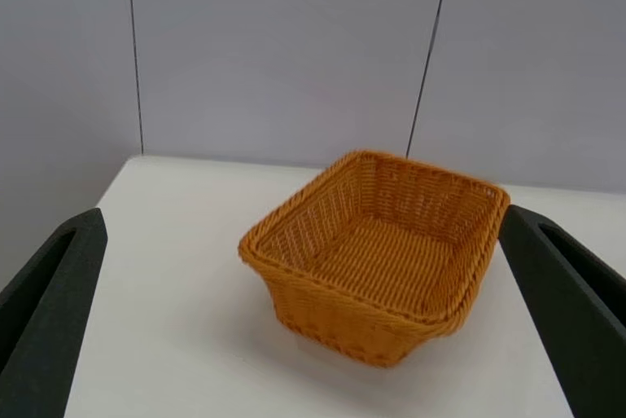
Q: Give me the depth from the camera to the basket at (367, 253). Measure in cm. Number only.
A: 60.1
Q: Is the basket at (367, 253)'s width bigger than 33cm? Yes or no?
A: No
